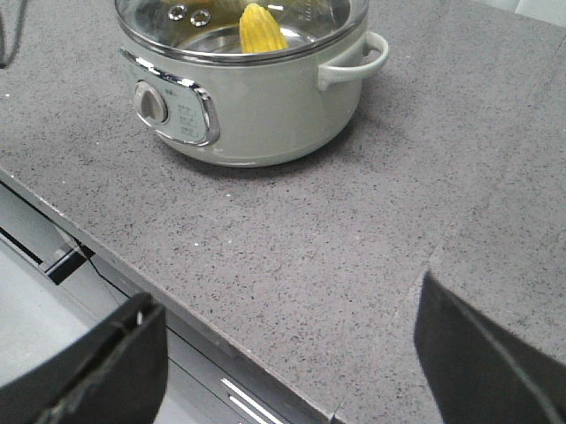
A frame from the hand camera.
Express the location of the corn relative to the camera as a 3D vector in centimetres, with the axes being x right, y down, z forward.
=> (-2.0, -17.6, 45.0)
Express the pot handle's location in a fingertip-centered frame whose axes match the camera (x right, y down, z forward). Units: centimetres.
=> (3.9, -13.8, 24.2)
